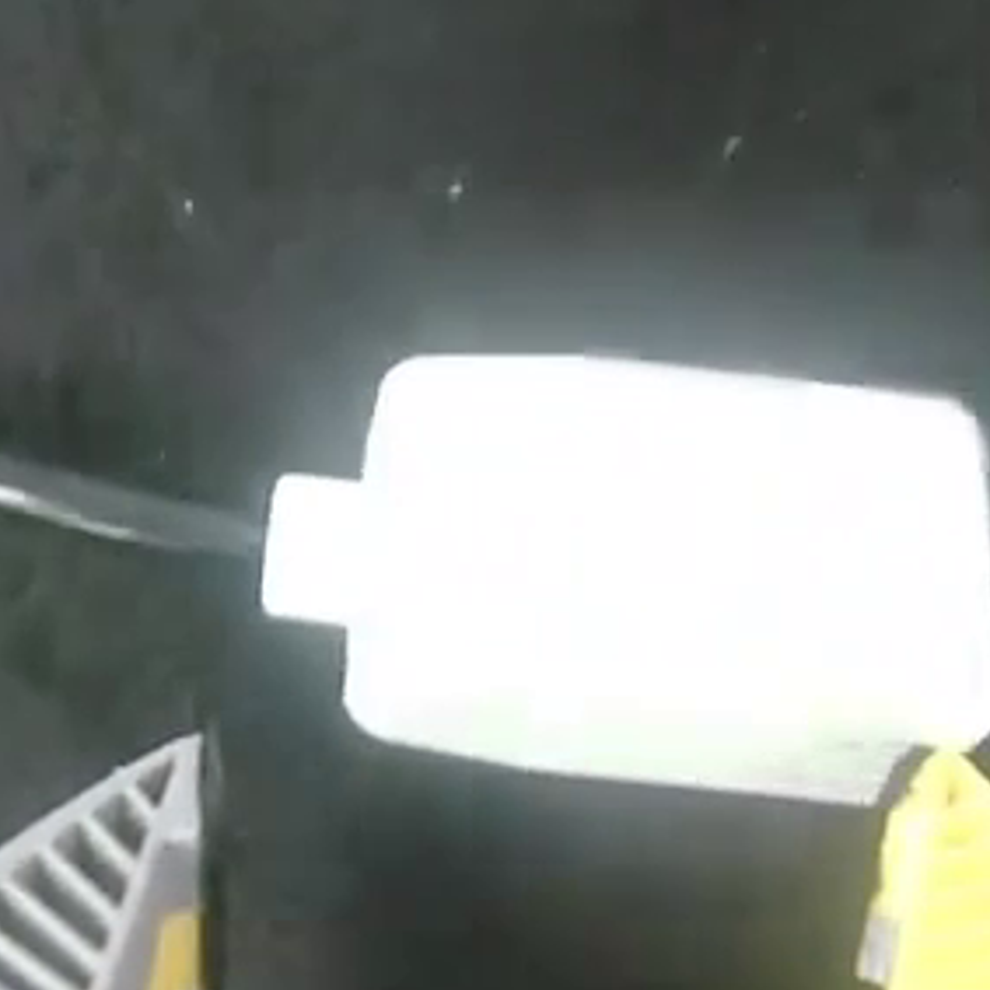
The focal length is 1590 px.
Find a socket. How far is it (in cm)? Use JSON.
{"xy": [662, 564], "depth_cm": 12.9}
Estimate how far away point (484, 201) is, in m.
0.158
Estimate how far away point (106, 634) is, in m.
0.154
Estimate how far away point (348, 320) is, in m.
0.156
